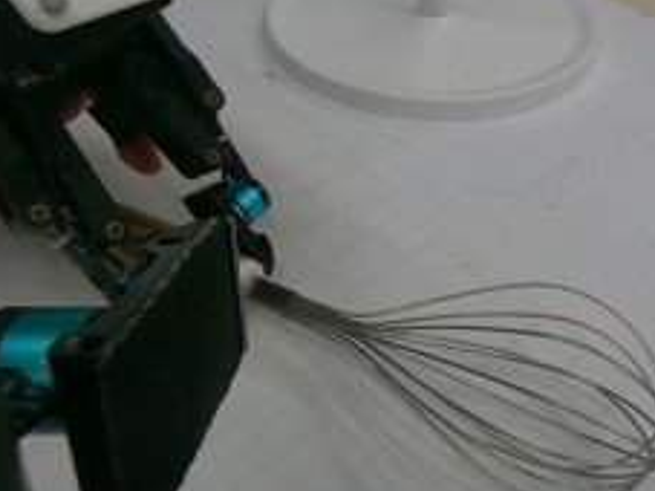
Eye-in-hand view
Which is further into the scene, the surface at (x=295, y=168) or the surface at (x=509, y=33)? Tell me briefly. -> That's the surface at (x=509, y=33).
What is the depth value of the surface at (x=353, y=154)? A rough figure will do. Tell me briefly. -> Roughly 31 centimeters from the viewpoint.
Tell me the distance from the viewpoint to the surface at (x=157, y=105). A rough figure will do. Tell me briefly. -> It's about 23 centimeters away.
